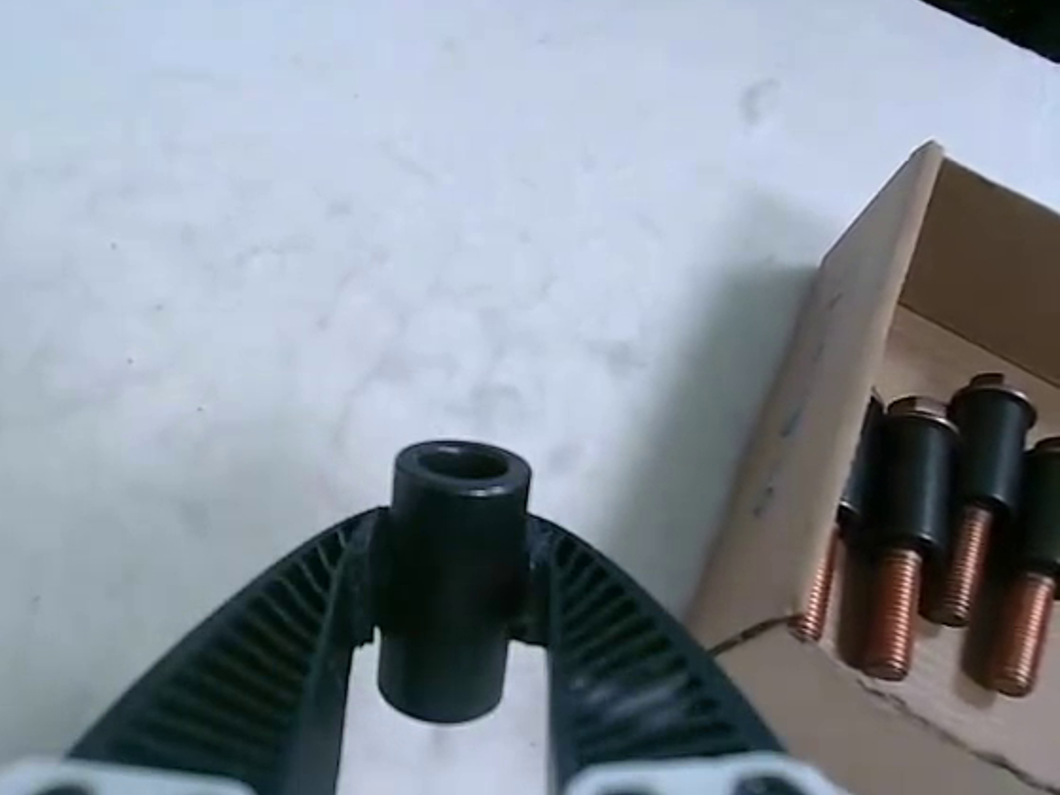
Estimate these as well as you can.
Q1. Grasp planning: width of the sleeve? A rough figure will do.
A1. approx. 0.02 m

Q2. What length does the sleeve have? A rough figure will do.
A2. approx. 0.04 m

